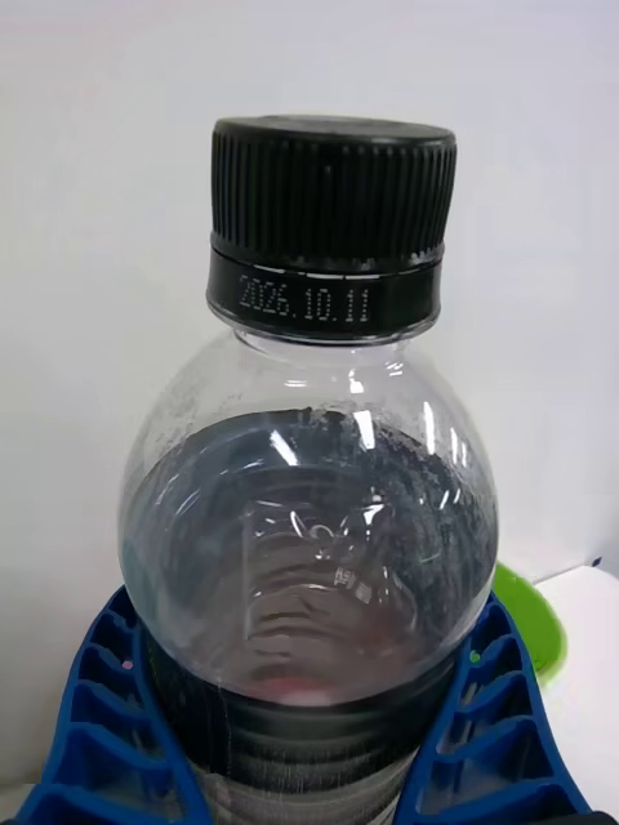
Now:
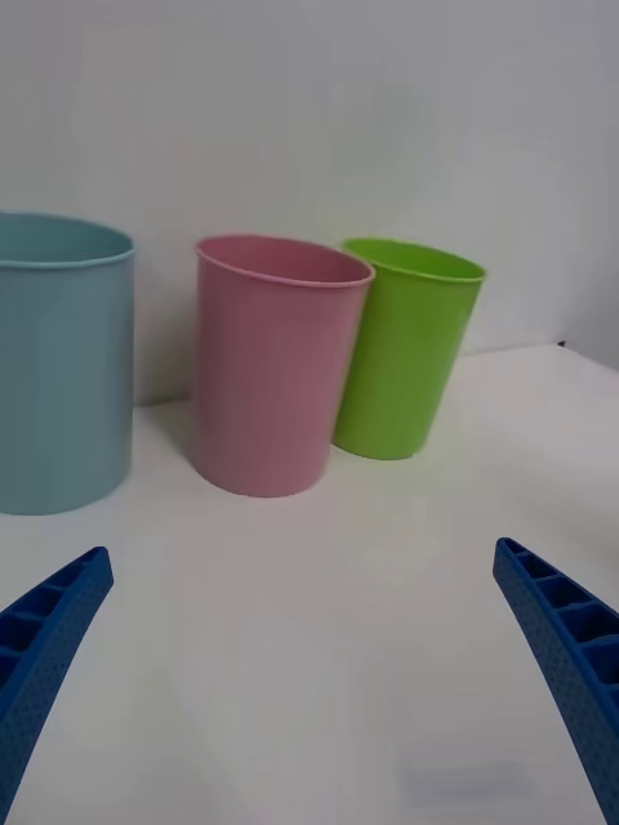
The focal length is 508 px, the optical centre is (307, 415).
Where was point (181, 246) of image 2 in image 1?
[89, 571]
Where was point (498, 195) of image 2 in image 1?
[532, 432]
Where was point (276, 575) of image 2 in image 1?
out of view
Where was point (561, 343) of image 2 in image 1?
[596, 562]
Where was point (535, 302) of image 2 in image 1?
[569, 530]
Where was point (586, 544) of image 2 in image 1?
out of view
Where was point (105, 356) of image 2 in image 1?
out of view
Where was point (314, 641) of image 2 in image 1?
out of view
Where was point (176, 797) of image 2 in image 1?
out of view
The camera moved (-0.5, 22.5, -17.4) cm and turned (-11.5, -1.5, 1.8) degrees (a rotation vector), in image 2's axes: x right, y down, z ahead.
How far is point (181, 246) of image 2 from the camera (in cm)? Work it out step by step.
Same point in image 1: (89, 571)
Lens distortion: small
With the camera's turn undone = (89, 571) rotated by (11.5, 1.5, -1.8) degrees = (116, 470)
Shift in y = 470 - 246 = 224 px
Pixels from centre = 470 - 415 = 55 px
Depth = (focal length · move down - pixels from centre · move ahead) / shift = (508 · 22.5 - 55 · (-17.4)) / 224 = (11430 - (-957)) / 224 = 12387 / 224 = 55.3 cm
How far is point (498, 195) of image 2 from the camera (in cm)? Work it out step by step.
Same point in image 1: (532, 432)
Lens distortion: small
With the camera's turn undone = (532, 432) rotated by (11.5, 1.5, -1.8) degrees = (550, 321)
Shift in y = 321 - 195 = 126 px
Pixels from centre = 321 - 415 = -94 px
Depth = (focal length · move down - pixels from centre · move ahead) / shift = (508 · 22.5 - (-94) · (-17.4)) / 126 = (11430 - 1635.6) / 126 = 9794.4 / 126 = 77.7 cm
